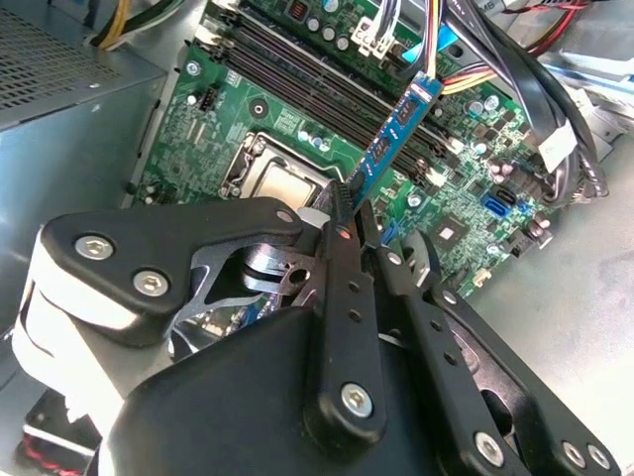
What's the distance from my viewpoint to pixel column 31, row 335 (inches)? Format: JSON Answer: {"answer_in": 3.2}
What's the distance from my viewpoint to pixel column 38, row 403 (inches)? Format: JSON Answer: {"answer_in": 7.0}
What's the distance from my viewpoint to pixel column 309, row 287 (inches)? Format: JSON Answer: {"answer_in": 4.1}
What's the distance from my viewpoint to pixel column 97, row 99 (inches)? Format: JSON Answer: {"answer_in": 6.8}
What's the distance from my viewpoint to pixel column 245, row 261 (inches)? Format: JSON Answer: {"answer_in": 4.5}
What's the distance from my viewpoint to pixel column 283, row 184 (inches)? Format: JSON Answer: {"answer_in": 10.0}
